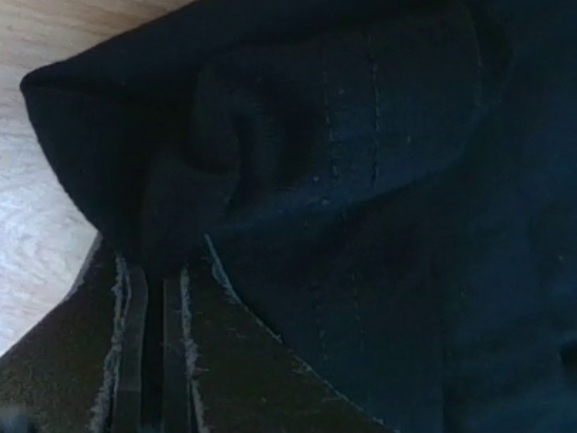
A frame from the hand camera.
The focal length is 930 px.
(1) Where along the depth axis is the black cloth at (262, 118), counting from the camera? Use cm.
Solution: 13.7
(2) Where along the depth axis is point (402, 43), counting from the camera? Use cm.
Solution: 14.1
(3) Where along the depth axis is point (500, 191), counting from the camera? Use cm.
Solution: 17.7
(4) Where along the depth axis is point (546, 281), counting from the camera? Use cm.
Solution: 19.6
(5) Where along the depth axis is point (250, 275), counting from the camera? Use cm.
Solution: 16.9
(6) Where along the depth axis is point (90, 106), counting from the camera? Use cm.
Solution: 13.8
